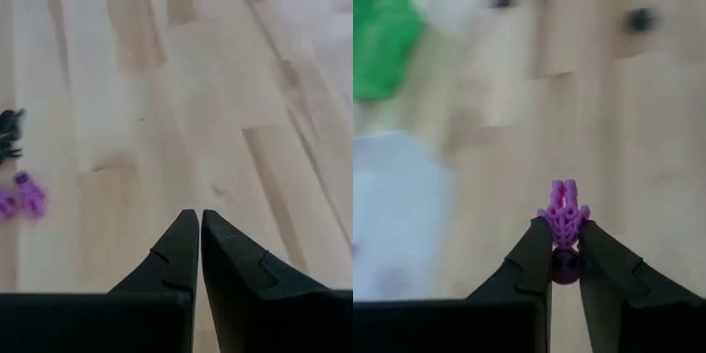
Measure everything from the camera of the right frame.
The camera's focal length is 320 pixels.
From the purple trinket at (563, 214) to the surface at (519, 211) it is 15.8 centimetres.
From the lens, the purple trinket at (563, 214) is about 10.4 centimetres away.
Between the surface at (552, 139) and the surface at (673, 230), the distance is 12.0 centimetres.
